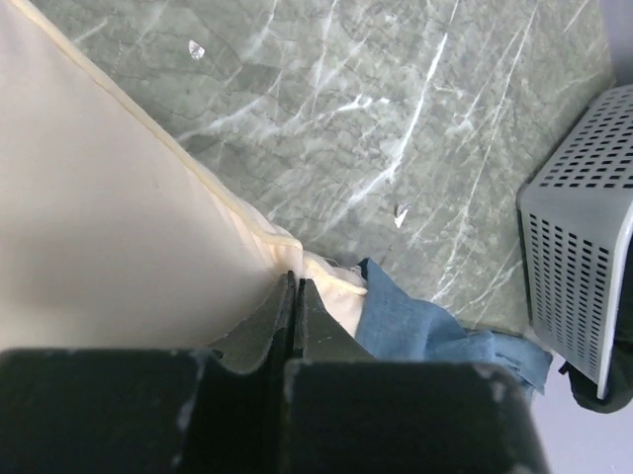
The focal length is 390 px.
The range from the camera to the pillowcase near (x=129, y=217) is 0.154 m.
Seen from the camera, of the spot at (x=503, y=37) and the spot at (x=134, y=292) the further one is the spot at (x=503, y=37).
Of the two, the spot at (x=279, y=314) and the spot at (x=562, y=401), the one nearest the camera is the spot at (x=279, y=314).
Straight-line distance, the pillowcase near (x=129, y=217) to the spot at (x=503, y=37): 0.298 m.
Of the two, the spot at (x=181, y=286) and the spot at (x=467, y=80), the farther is the spot at (x=467, y=80).
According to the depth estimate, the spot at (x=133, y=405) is 0.031 m from the camera.
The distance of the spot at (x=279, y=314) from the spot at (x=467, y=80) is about 0.254 m.
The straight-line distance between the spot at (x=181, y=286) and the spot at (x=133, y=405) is 0.142 m.
